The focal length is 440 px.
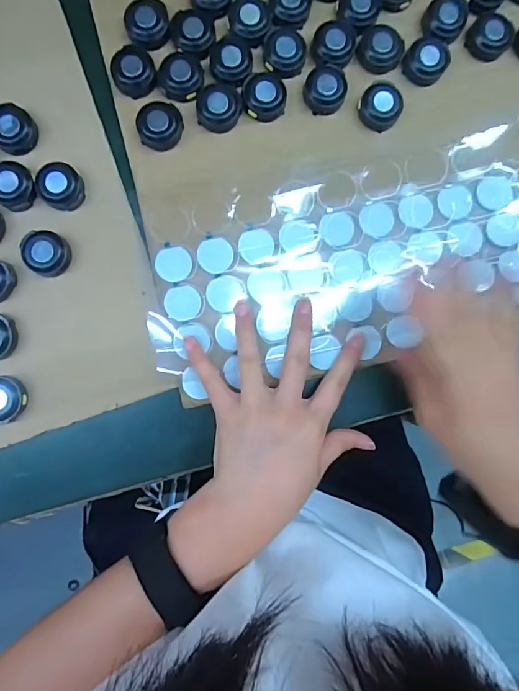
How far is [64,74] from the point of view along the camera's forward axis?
31.0 centimetres

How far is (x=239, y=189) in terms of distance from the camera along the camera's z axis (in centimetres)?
30.8

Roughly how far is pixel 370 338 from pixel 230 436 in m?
0.12

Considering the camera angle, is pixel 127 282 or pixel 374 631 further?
pixel 127 282

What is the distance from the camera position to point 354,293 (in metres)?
0.31

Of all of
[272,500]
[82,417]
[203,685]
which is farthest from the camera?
[82,417]

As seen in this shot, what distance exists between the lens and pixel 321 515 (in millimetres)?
353

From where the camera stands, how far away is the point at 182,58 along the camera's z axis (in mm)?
300

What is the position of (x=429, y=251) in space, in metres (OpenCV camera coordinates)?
(0.120, -0.066, 0.312)

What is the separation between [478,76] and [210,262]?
0.791ft

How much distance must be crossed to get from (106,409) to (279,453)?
0.12m

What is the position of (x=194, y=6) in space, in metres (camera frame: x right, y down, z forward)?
(-0.045, -0.235, 0.307)

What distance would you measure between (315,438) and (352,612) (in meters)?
0.10

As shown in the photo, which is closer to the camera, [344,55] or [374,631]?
[374,631]

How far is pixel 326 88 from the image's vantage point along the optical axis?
11.99 inches

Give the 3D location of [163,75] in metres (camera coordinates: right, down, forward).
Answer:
(-0.065, -0.184, 0.302)

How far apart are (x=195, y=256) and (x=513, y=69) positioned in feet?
0.89

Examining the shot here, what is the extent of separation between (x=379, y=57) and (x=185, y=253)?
195 millimetres

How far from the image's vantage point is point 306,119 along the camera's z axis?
0.31m

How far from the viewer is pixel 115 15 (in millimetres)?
303

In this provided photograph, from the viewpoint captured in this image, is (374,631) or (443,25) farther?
(443,25)

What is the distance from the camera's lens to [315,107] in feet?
1.02

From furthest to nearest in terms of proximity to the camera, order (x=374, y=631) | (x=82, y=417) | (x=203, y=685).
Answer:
1. (x=82, y=417)
2. (x=374, y=631)
3. (x=203, y=685)
